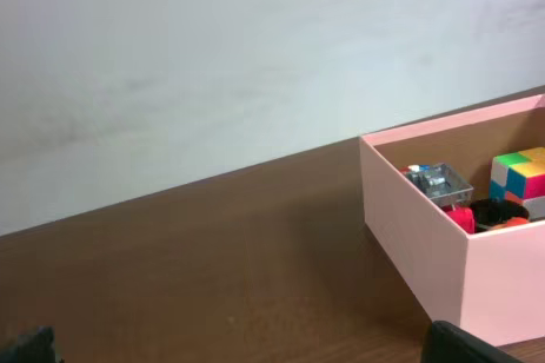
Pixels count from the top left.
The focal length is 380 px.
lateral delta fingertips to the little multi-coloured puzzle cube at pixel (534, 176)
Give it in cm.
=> 26.6 centimetres right
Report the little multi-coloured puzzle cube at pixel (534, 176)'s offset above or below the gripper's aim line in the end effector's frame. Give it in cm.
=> 5.4 centimetres down
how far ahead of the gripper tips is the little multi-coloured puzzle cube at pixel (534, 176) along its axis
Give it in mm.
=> Roughly 255 millimetres
